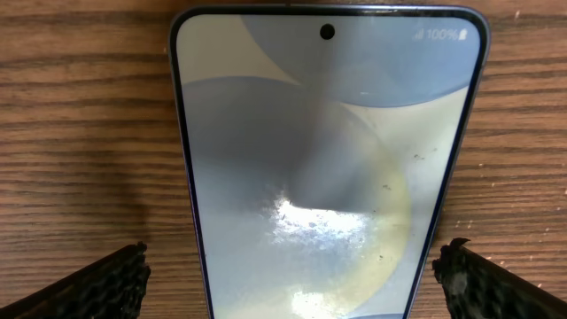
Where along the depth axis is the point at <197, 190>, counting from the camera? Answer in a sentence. The scene depth at the point at <197, 190> is 3.5 inches.
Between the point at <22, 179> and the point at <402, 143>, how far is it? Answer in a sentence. Taking depth into account, the point at <402, 143> and the point at <22, 179> are 4.8 inches apart.
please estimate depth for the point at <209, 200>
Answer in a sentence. From where the picture was taken, the point at <209, 200> is about 3.6 inches away.
